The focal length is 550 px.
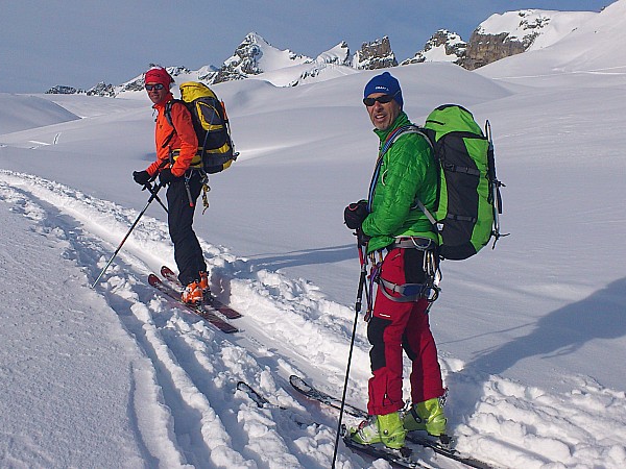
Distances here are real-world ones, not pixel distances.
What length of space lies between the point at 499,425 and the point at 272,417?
1335mm

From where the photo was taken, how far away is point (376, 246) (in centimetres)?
311

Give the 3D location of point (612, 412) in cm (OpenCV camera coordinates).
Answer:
(172, 102, 321)

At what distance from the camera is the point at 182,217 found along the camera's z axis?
17.7 ft

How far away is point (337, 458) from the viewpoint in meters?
3.04

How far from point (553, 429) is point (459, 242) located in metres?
1.25

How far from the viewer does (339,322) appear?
4.82 metres

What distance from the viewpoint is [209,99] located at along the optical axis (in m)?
5.24

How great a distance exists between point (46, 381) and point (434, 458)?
2307mm

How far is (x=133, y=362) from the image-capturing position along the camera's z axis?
140 inches

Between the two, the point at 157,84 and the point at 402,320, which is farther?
the point at 157,84

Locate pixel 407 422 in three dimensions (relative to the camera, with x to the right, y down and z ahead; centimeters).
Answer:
(57, 115, 336)

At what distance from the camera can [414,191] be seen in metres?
2.82

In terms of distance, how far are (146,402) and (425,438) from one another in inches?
66.1

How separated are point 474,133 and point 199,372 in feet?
7.64

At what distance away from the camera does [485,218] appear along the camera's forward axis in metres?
2.97

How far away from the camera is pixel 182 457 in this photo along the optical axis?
263 centimetres

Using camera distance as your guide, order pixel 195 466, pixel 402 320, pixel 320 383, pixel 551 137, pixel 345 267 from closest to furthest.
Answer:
pixel 195 466 < pixel 402 320 < pixel 320 383 < pixel 345 267 < pixel 551 137

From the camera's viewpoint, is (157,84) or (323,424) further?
(157,84)

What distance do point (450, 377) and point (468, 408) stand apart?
0.28 metres

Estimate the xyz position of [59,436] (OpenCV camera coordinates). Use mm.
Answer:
(-1241, 990, 2632)

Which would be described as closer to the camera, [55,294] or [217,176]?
[55,294]

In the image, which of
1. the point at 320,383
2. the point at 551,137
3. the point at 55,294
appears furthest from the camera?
the point at 551,137
